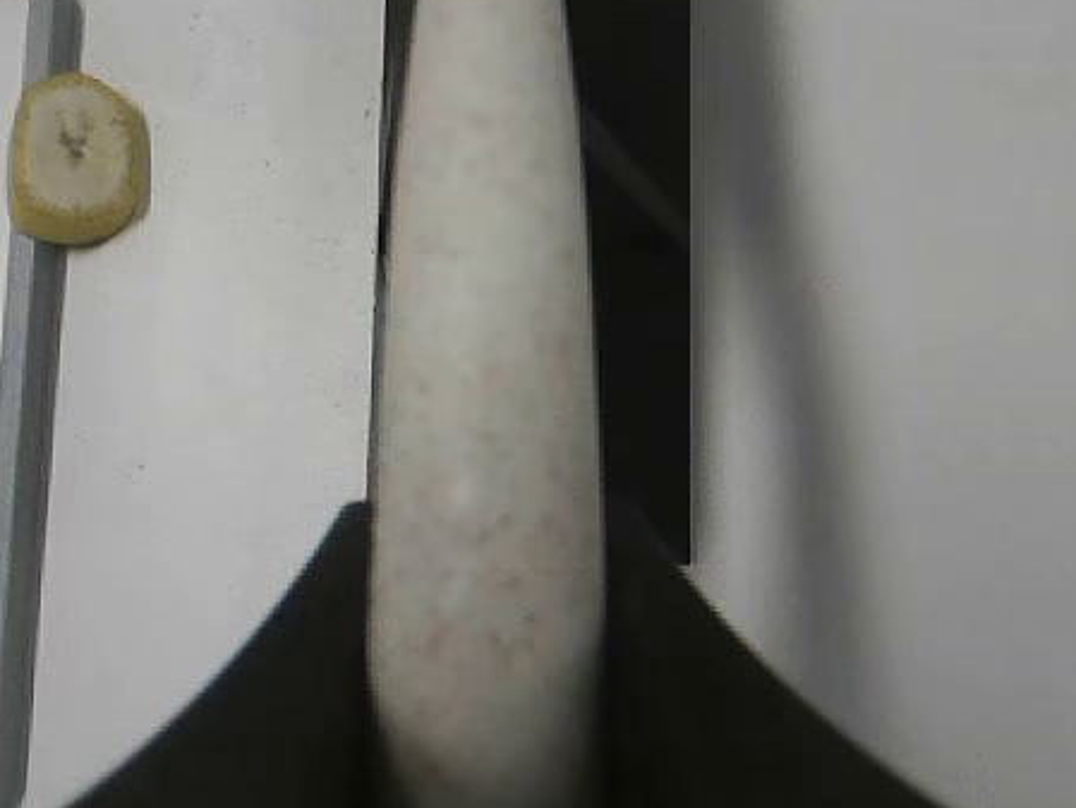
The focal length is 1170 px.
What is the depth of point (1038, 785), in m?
0.269
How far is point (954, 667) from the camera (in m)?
0.274
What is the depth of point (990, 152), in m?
0.289
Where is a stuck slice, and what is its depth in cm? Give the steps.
Position in the image: (77, 135)
Endpoints: (80, 73), (80, 243)
Size in the image = 243 − 73 = 170 px
True size ≈ 4.5 cm
Depth = focal length × true size / size in the image = 1170 × 4.5 / 170 = 31.0 cm
